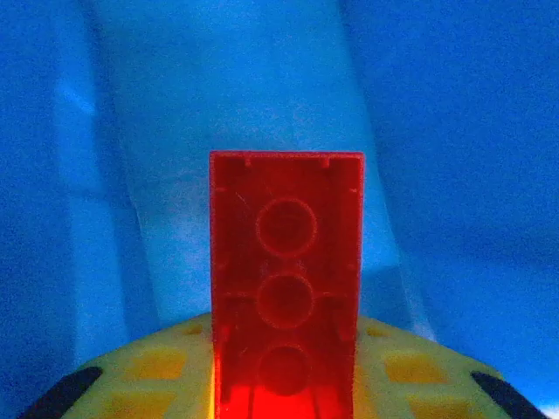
How far back from the lens is the spot at pixel column 344, row 333?
Answer: 7.3 cm
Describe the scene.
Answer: A red toy brick is seen from its hollow underside, with three round tubes inside. It sits between two yellowish gripper fingers at the bottom of the view. Behind it is a blue surface with lighter and darker areas.
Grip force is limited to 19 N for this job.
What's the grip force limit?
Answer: 19 N
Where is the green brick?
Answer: The brick is red, not green.
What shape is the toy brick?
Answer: The brick looks like an upright rectangle.
